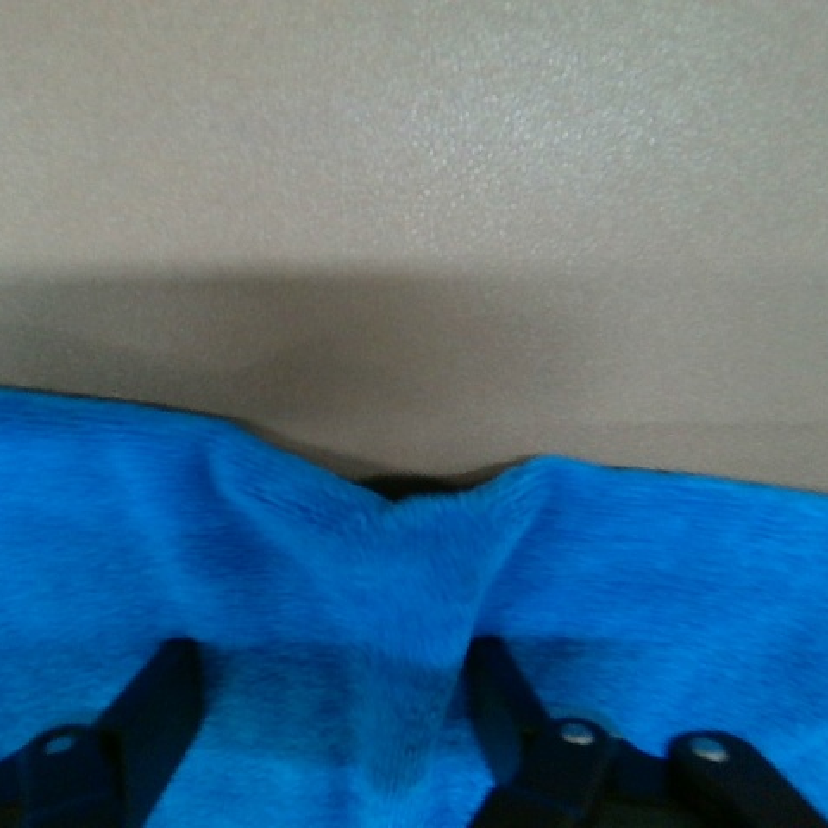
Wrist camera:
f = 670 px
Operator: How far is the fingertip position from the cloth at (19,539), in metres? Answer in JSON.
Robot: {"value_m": 0.077}
